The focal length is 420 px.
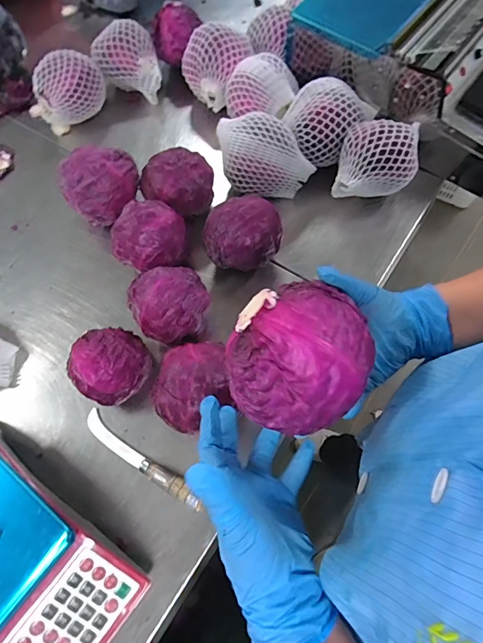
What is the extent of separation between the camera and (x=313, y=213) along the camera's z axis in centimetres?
74.0

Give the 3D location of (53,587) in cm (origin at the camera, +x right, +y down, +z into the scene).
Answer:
(-19.9, 28.2, 44.3)

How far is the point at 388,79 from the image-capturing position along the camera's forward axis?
2.350 ft

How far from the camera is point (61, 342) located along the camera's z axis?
2.104ft

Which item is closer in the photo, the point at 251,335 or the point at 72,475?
the point at 251,335

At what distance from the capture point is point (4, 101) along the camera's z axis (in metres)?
0.855

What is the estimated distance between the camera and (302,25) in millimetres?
705

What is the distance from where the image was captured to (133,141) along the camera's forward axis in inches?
31.33

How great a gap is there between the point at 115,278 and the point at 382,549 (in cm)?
56.7

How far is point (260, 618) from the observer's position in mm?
279

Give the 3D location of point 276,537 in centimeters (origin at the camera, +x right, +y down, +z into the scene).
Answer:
(2.4, 14.8, 28.5)

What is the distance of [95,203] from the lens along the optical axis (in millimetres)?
646

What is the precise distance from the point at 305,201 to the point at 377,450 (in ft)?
1.640

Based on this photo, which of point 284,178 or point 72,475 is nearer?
point 72,475

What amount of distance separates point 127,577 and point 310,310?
0.379 m

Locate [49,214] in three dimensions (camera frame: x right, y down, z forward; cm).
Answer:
(-33.9, -19.0, 73.7)

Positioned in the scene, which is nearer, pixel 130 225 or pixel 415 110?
pixel 130 225

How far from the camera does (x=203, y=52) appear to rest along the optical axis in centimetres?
74.1

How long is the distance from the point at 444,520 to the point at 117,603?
40.6cm

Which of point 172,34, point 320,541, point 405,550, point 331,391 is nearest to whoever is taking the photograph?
point 405,550

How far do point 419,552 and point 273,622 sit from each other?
0.414ft

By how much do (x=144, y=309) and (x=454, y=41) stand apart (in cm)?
62.8

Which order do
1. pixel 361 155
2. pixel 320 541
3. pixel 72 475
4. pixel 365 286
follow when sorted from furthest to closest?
pixel 320 541, pixel 361 155, pixel 72 475, pixel 365 286
